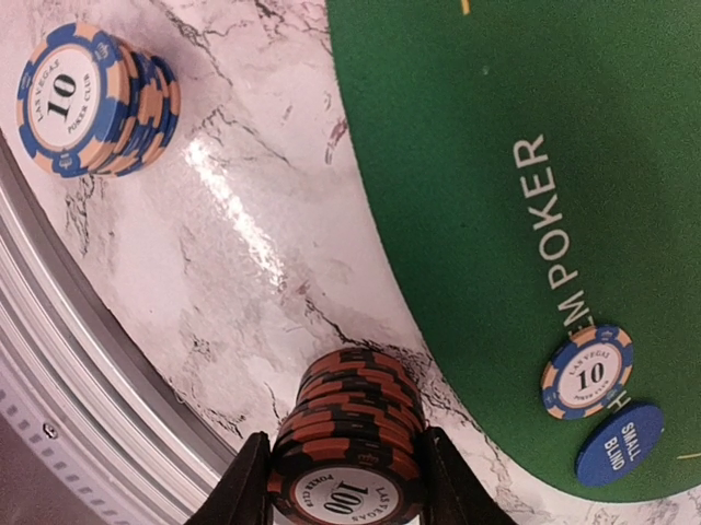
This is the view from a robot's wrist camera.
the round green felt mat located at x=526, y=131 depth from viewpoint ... 9.2 centimeters.
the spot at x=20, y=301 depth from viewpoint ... 12.3 centimeters.
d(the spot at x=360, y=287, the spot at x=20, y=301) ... 14.7 centimeters.
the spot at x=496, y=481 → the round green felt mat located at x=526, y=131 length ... 13.8 centimeters.
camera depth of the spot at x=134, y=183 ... 10.4 centimeters.
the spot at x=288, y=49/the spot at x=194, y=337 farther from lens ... The spot at x=194, y=337.
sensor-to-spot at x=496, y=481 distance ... 13.4 centimeters.
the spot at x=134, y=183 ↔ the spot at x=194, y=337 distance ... 5.4 centimeters.
